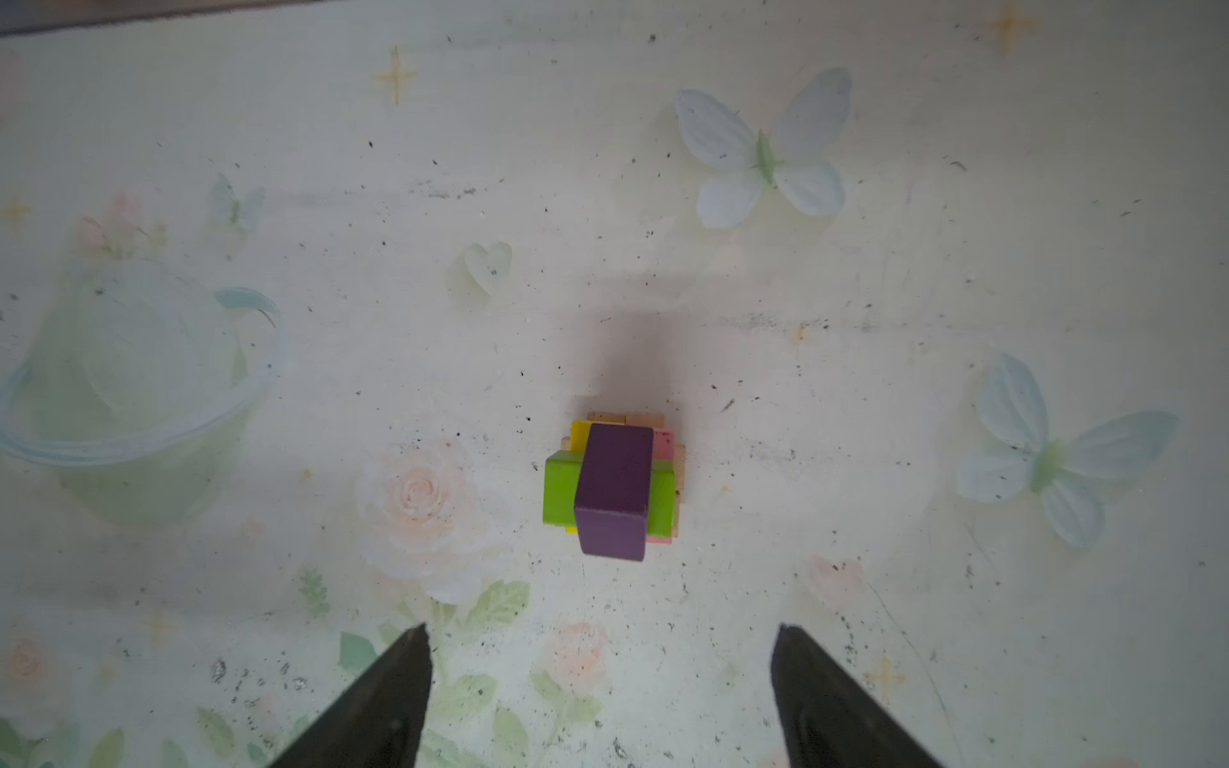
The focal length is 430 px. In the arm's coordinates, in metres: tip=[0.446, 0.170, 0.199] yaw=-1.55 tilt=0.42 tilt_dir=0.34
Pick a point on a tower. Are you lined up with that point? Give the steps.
Tower: at (615, 485)
Spot straight below the gripper: (626, 527)
Gap right in the image ≈ -0.005 m
Gap up in the image ≈ 0.015 m
Image right, in the arm's axes = (cos(yaw), sin(yaw)) = (cos(-1.55), sin(-1.55)) = (0.021, -1.000)
Image up, in the arm's axes = (-sin(yaw), cos(yaw)) = (1.000, 0.021)
Move = gap right * image right + gap up * image up = -0.005 * (0.021, -1.000) + 0.015 * (1.000, 0.021) = (0.015, 0.005) m
Target = tip + move = (0.446, 0.170) + (0.015, 0.005) = (0.461, 0.175) m
Distance to move = sqrt(0.015^2 + 0.005^2) = 0.016 m
Lined up (within 0.02 m)? 0.016 < 0.02, so yes
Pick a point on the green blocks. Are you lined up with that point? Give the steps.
Green blocks: at (559, 489)
Spot straight below the gripper: (626, 527)
Gap right in the image ≈ -0.034 m
Gap up in the image ≈ 0.008 m
Image right, in the arm's axes = (cos(yaw), sin(yaw)) = (cos(-1.55), sin(-1.55)) = (0.021, -1.000)
Image up, in the arm's axes = (-sin(yaw), cos(yaw)) = (1.000, 0.021)
Move = gap right * image right + gap up * image up = -0.034 * (0.021, -1.000) + 0.008 * (1.000, 0.021) = (0.007, 0.034) m
Target = tip + move = (0.446, 0.170) + (0.007, 0.034) = (0.453, 0.204) m
Distance to move = sqrt(0.007^2 + 0.034^2) = 0.035 m
Lined up (within 0.02 m)? 0.035 >= 0.02, so no
